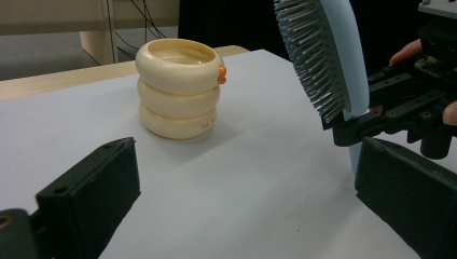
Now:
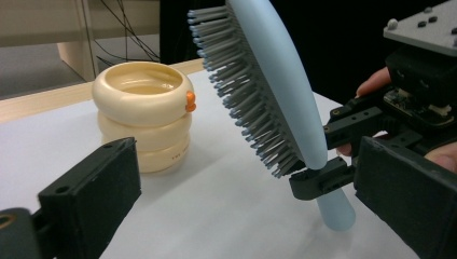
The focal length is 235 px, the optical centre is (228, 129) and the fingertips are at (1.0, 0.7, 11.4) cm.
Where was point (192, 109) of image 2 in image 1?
[222, 82]
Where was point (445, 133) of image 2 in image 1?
out of view
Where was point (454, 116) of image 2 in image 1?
out of view
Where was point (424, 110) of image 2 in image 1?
[449, 72]
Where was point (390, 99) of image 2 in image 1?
[420, 66]
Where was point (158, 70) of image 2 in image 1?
[191, 48]
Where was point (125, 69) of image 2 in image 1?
[162, 45]
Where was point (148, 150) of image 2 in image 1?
[181, 118]
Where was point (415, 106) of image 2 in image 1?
[442, 69]
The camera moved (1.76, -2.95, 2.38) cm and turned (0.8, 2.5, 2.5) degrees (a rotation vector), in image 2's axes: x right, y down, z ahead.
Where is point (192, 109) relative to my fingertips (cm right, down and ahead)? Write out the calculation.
Match in image 1: (222, 82)
Lens distortion: small
With the camera's turn undone = (222, 82) rotated by (-0.8, -2.5, -2.5) degrees = (210, 86)
Parallax in y = 86 - 109 = -23 px
Pixels from centre = 86 - 129 = -43 px
Depth = (focal length * move down - pixels from centre * move ahead) / parallax = (235 * (-2.95) - (-43) * 2.38) / (-23) = (-693.25 - (-102.34)) / (-23) = -590.91 / (-23) = 25.7 cm
Right of the camera = (x - centre x) * depth / focal length = (192 - 228) * 25.7 / 235 = -3.9 cm
Down from the camera = (y - centre y) * depth / focal length = (109 - 129) * 25.7 / 235 = -2.2 cm
Offset = (right, down, depth) - fingertips = (-3.9, -2.2, 25.7) - (1.0, 0.7, 11.4) = (-4.9, -2.9, 14.3) cm
Between the fingers? no
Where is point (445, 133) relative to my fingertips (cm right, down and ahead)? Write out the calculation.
Match in image 1: out of view, so can't triangulate
Depth by eye ≈ 15.0 cm
Right of the camera ≈ 14.0 cm
Down from the camera ≈ 0.2 cm
Offset = (right, down, depth) - fingertips = (14.0, 0.2, 15.0) - (1.0, 0.7, 11.4) = (13.0, -0.5, 3.6) cm
Between the fingers? no
